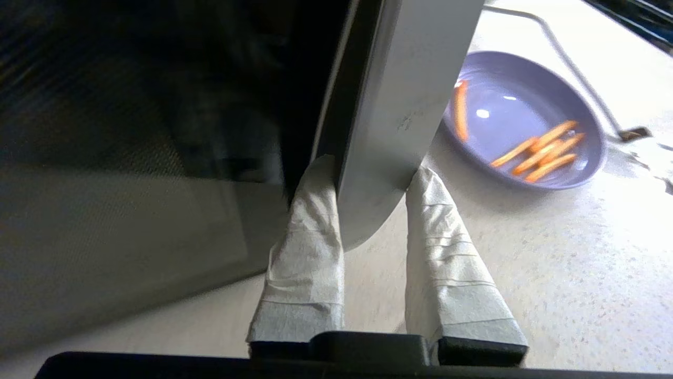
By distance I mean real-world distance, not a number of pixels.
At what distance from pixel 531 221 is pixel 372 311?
8.10 inches

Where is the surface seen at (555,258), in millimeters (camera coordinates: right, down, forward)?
(212, 66, 328)

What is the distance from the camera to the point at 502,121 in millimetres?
414

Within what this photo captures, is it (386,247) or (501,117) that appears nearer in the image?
(386,247)

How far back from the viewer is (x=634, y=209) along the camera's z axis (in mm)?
382

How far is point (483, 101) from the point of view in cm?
42.1

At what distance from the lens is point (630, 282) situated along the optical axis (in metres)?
0.331

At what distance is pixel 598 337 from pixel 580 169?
183 millimetres

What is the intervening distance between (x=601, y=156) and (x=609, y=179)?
37 millimetres

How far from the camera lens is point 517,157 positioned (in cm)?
38.6

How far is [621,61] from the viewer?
1.697 ft

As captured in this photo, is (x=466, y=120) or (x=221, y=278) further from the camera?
(x=466, y=120)

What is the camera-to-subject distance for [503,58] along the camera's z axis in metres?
0.420

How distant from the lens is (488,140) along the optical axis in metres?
0.392

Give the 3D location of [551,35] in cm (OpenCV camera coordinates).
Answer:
(32.3, -23.6, 51.0)

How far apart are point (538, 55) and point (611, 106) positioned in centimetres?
12.0

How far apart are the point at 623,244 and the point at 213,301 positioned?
1.328 ft

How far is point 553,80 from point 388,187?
41.2cm

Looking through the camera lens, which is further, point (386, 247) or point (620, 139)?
point (620, 139)

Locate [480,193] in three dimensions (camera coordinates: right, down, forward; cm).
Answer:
(14.5, 0.3, 34.6)

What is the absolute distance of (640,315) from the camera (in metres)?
0.314
